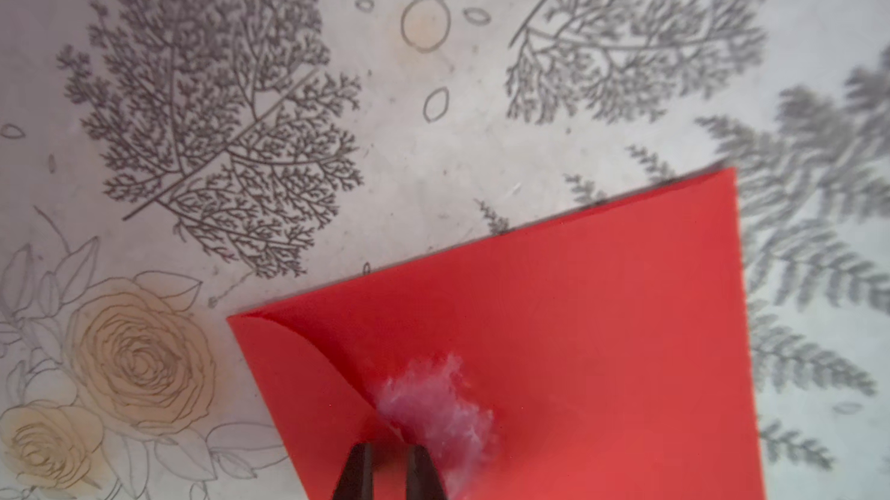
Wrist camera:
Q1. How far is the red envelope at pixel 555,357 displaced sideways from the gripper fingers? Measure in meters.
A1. Right by 0.035 m.

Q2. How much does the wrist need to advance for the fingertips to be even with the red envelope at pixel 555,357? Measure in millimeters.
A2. About 7 mm.

